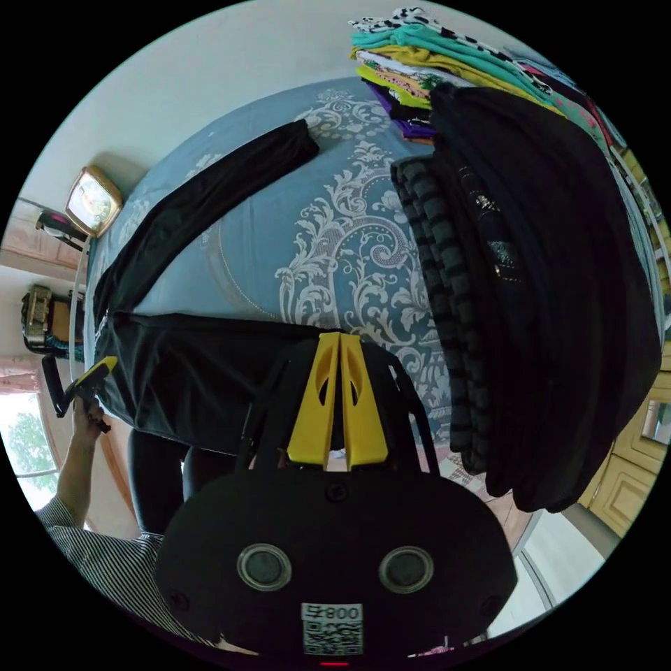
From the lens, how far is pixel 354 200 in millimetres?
210

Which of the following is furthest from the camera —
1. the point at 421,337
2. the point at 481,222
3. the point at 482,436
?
the point at 421,337

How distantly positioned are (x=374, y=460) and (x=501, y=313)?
131 millimetres

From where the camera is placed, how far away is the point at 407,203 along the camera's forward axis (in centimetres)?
15.9

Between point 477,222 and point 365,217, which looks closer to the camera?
point 477,222

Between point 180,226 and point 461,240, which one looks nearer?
point 461,240

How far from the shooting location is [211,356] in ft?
0.74

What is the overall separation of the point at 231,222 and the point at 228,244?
4.2 cm

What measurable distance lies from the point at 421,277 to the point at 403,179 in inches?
4.09

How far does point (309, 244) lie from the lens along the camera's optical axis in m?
0.22

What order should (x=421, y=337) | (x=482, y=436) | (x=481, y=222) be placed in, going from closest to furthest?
(x=481, y=222)
(x=482, y=436)
(x=421, y=337)

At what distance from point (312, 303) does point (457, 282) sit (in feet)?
0.48

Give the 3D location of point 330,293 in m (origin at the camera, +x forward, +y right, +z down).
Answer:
(0.210, -0.008, -0.053)

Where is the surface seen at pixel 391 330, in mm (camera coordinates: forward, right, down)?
(197, 55, -11)

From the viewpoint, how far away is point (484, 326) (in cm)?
12.3

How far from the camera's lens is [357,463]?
5.9 centimetres

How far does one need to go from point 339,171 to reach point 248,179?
0.498 ft

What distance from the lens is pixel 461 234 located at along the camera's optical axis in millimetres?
124

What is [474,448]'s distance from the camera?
0.438 ft

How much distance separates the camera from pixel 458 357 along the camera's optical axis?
0.478 ft

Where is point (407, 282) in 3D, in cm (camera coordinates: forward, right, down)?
(19.6, 7.5, -6.4)

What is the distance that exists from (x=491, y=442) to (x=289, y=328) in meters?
0.23

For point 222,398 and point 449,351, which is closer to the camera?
point 449,351
